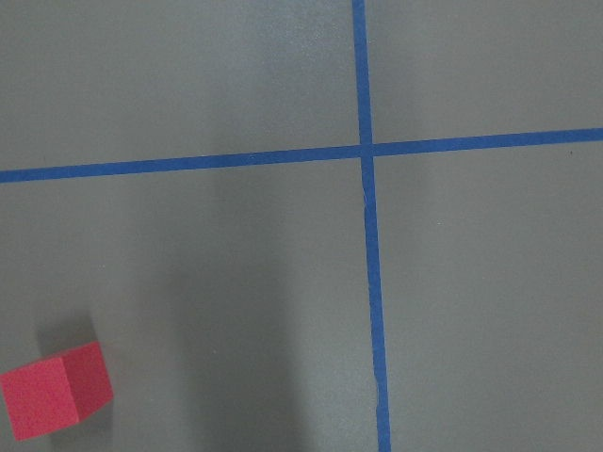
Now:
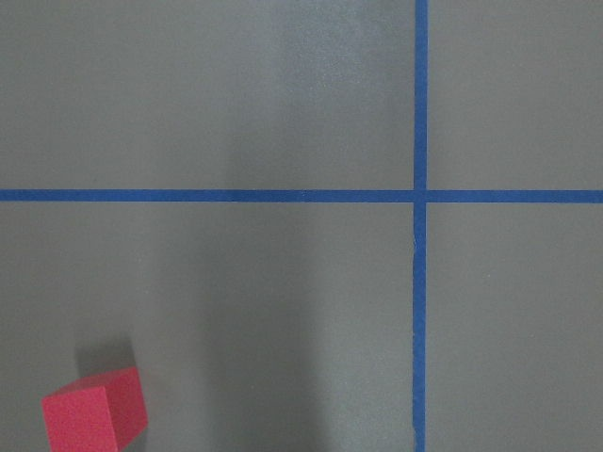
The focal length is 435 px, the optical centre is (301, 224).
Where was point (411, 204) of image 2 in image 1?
[358, 159]
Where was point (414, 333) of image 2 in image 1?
[370, 286]
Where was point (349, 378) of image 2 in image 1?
[310, 334]
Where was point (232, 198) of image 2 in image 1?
[182, 166]
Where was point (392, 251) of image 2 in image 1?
[343, 207]
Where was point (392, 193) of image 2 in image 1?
[339, 150]
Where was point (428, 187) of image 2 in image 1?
[374, 141]
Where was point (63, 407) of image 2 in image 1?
[22, 381]
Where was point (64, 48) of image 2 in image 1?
[5, 29]
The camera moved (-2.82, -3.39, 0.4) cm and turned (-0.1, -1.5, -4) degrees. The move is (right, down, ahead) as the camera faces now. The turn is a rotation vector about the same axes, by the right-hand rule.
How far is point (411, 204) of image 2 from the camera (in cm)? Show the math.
In image 1: (358, 159)
Lens distortion: small
Without the rotation = (358, 159) rotated by (0.1, 1.5, 4) degrees = (374, 163)
Disparity in y = 163 - 204 = -41 px
Pixels from centre = 163 - 224 = -61 px
Depth = (focal length * move down - pixels from centre * move ahead) / disparity = (435 * (-3.39) - (-61) * 0.4) / (-41) = (-1474.65 - (-24.4)) / (-41) = -1450.25 / (-41) = 35.4 cm
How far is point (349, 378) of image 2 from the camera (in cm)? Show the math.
In image 1: (310, 334)
Lens distortion: small
Without the rotation = (310, 334) rotated by (0.1, 1.5, 4) degrees = (314, 334)
Disparity in y = 334 - 378 = -44 px
Pixels from centre = 334 - 224 = 110 px
Depth = (focal length * move down - pixels from centre * move ahead) / disparity = (435 * (-3.39) - 110 * 0.4) / (-44) = (-1474.65 - 44) / (-44) = -1518.65 / (-44) = 34.5 cm
